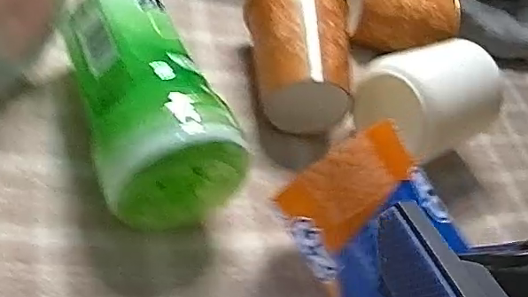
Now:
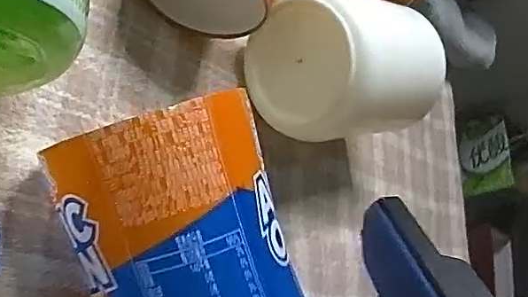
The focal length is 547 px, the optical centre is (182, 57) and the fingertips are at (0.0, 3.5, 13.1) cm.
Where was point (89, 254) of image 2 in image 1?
[320, 252]
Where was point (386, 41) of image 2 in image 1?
[438, 75]
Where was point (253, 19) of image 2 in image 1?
[344, 106]
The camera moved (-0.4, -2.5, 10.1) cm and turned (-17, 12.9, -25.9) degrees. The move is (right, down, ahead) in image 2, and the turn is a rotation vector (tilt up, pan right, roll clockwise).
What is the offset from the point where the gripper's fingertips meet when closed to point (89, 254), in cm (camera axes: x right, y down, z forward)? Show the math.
Match in image 1: (320, 252)
Lens distortion: too large to triangulate
Estimated depth ~ 13.5 cm
Right of the camera ~ -2.4 cm
Down from the camera ~ 5.1 cm
From the fingertips = (right, down, depth) - fingertips = (-2.4, 5.1, 13.5) - (0.0, 3.5, 13.1) = (-2.4, 1.6, 0.4) cm
Would closing now pinch that exact spot? maybe
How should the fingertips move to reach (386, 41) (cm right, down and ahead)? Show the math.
Match in image 1: (438, 75)
Lens distortion: too large to triangulate
Estimated depth ~ 23.0 cm
Right of the camera ~ 9.0 cm
Down from the camera ~ -0.7 cm
From the fingertips = (right, down, depth) - fingertips = (9.0, -0.7, 23.0) - (0.0, 3.5, 13.1) = (9.0, -4.2, 9.9) cm
Would closing now pinch that exact spot? no
